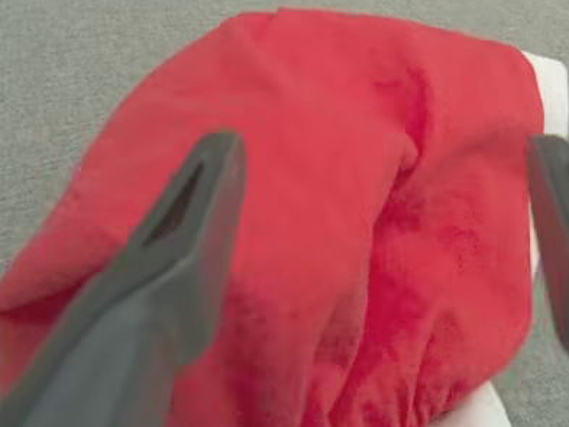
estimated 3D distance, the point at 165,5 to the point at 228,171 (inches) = 10.4
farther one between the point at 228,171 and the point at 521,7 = point at 521,7
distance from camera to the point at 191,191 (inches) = 4.1
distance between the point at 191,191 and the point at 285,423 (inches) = 2.9
